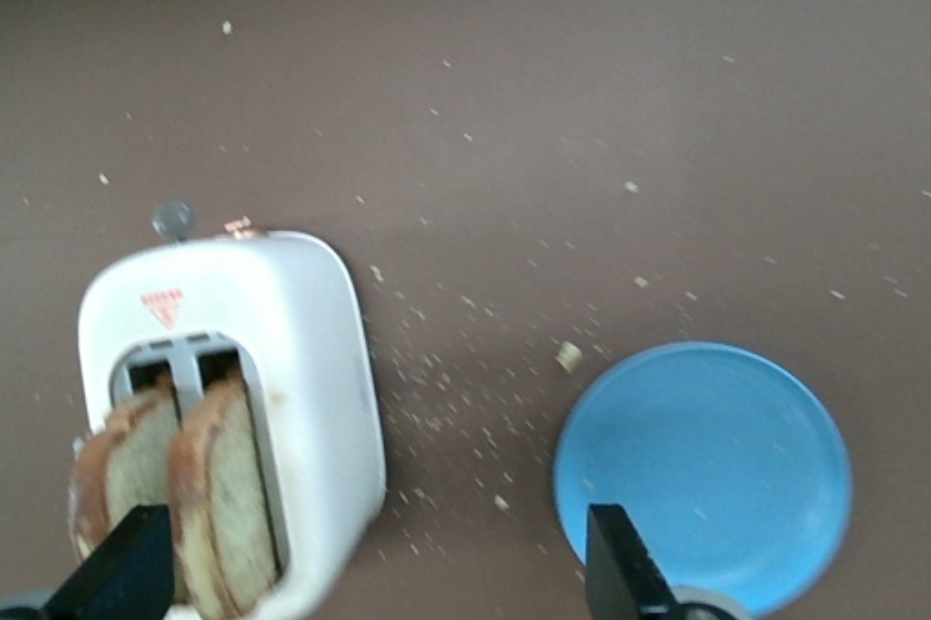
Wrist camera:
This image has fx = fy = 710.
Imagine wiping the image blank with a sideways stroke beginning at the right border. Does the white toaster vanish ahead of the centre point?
No.

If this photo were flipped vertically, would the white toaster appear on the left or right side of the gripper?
Left.

